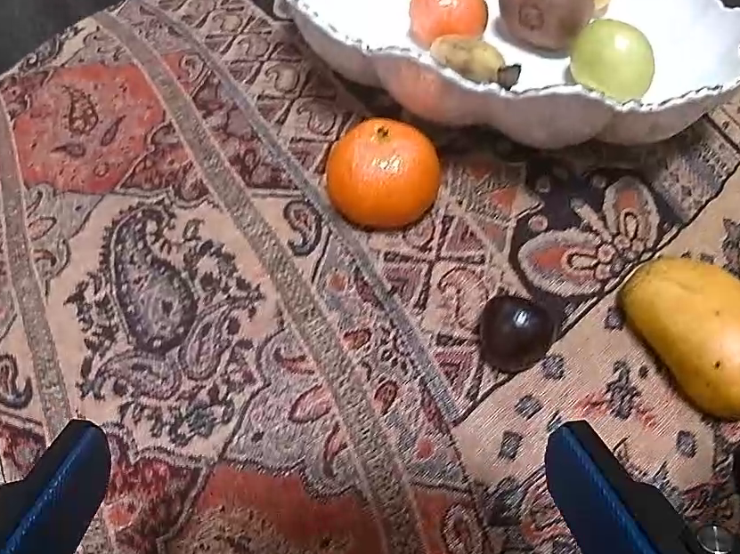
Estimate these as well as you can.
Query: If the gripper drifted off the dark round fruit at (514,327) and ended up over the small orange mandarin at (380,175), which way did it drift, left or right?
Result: Left
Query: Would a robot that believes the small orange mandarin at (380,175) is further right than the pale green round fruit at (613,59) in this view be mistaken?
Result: Yes
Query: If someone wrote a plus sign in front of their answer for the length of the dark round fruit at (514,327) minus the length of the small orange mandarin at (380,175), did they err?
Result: Yes
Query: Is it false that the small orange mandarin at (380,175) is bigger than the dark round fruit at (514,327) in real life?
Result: No
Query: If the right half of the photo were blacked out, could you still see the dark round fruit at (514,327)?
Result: No
